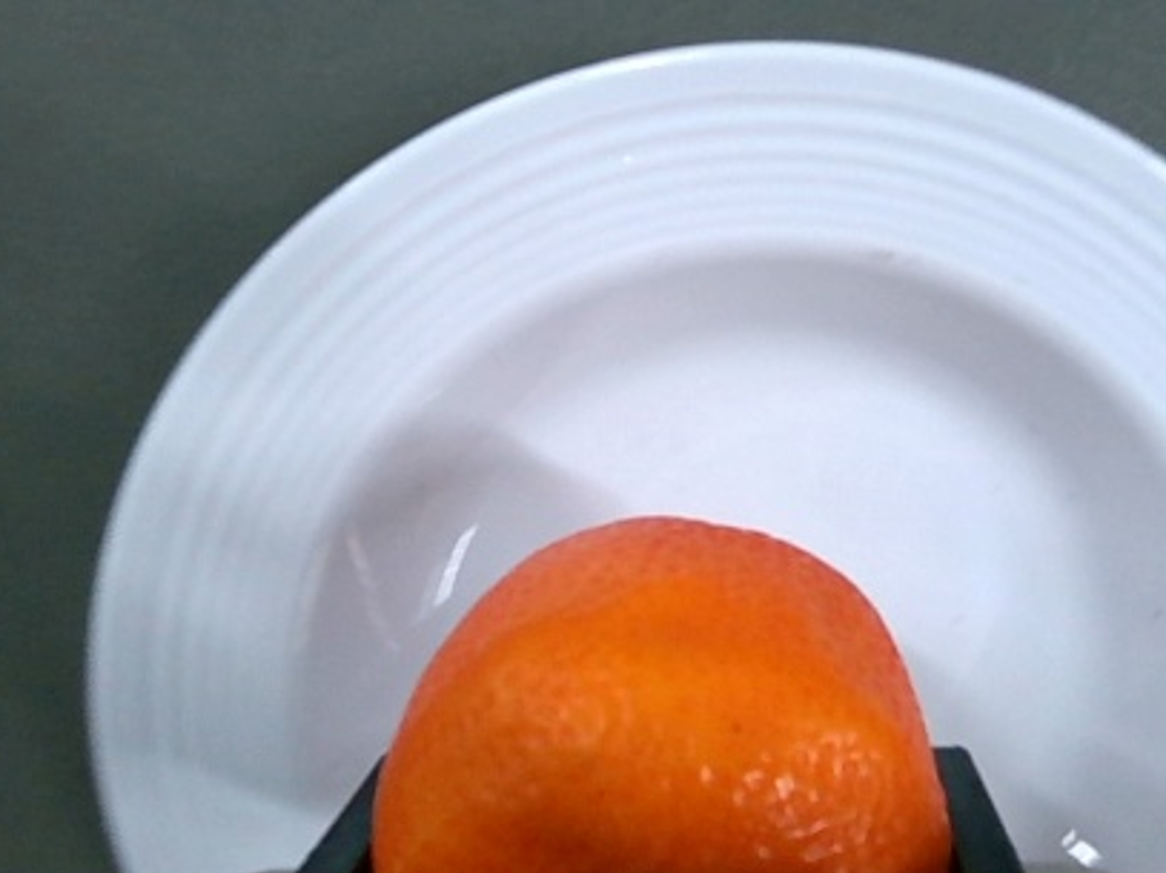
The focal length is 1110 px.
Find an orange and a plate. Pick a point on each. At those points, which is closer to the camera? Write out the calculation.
Orange: pixel (663, 800), depth ≈ 10.7 cm
Plate: pixel (972, 299), depth ≈ 18.1 cm
Depths: 10.7 < 18.1
Closer: orange
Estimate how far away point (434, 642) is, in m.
0.19
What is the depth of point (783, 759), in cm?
11.0
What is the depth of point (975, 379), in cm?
19.0
